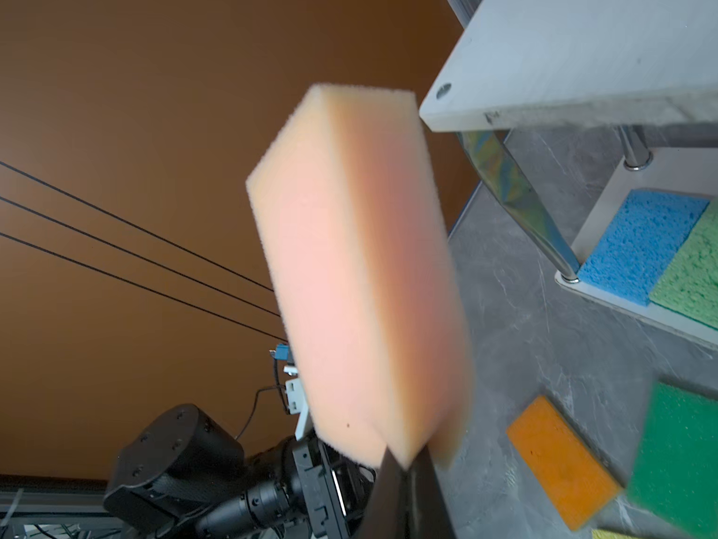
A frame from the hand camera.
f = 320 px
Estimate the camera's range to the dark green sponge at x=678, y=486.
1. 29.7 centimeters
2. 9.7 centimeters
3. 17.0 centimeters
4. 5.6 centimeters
1
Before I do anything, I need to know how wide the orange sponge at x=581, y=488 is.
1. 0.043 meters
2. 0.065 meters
2
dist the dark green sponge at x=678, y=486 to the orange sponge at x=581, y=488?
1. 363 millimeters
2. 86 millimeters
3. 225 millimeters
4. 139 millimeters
2
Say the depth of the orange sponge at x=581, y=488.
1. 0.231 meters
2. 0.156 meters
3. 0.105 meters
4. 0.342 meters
4
